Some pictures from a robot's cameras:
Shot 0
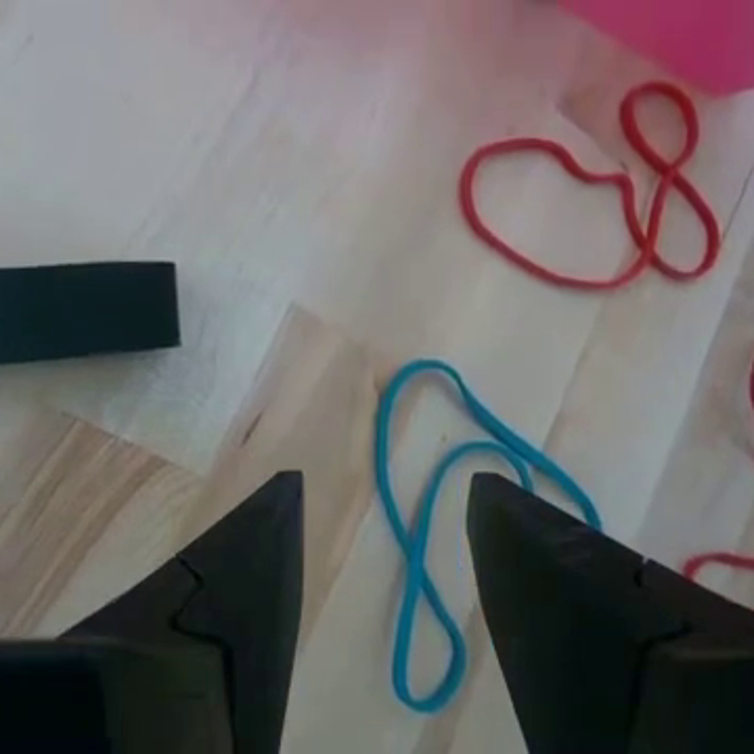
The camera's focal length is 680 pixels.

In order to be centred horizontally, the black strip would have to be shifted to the right.
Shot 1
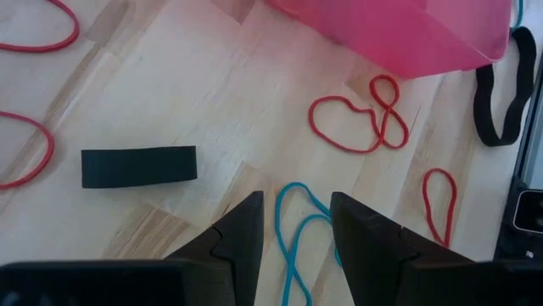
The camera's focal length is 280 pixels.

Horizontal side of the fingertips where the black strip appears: left
